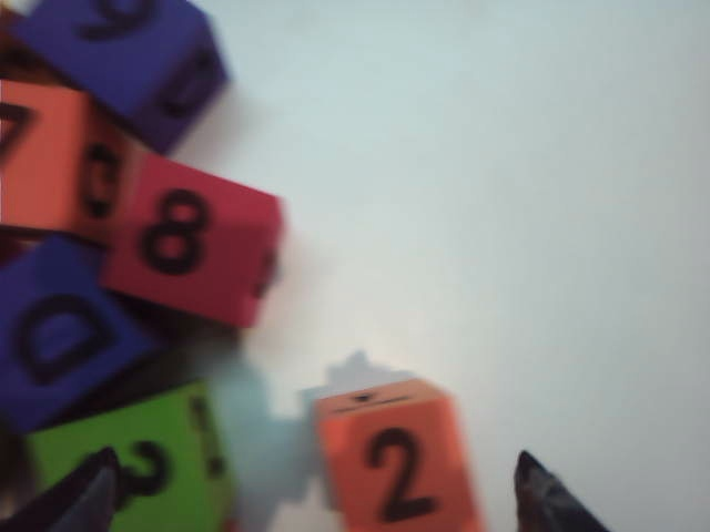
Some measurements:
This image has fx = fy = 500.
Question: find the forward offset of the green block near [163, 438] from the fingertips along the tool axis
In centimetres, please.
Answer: The green block near [163, 438] is 5.4 cm ahead.

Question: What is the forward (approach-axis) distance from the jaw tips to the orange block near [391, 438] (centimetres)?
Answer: Still 5.9 cm.

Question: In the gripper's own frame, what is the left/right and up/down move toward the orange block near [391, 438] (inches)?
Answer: It's 0.7 in to the right and 2.2 in down.

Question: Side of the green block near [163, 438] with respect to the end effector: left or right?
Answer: It's left for the green block near [163, 438].

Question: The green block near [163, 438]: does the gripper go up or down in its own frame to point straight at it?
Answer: For pointing at the green block near [163, 438], the required vertical shift in the end effector's frame is down.

